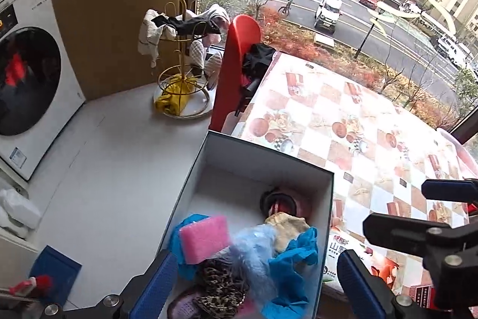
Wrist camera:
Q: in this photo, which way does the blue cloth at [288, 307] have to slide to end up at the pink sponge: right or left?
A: Left
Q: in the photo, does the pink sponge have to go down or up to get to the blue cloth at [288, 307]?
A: Down
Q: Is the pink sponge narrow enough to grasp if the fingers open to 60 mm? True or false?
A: True
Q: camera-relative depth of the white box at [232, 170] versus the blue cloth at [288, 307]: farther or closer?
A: Farther
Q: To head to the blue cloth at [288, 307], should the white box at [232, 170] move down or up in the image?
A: Down
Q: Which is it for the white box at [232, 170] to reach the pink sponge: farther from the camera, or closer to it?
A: Closer
